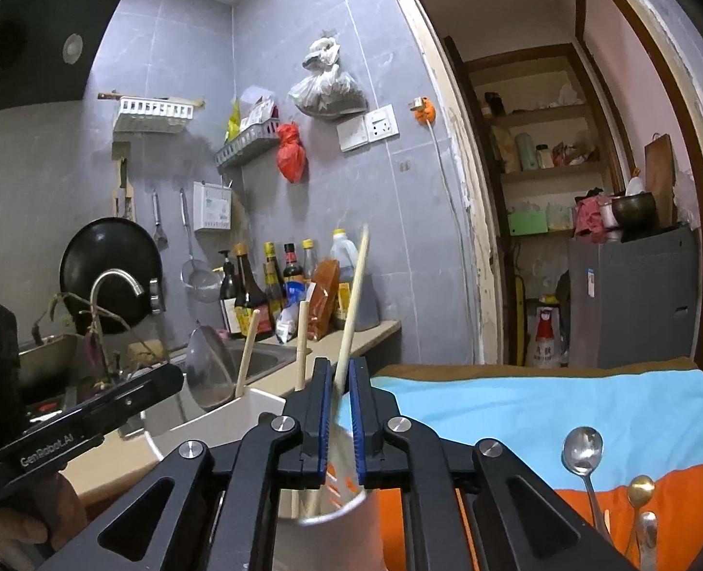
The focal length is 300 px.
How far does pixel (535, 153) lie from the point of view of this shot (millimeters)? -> 1479
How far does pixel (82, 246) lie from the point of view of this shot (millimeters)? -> 505
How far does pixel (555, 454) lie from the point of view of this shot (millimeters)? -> 184
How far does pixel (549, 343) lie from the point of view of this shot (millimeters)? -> 1286
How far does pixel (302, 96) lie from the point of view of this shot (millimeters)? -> 671
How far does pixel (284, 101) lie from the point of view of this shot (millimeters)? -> 836
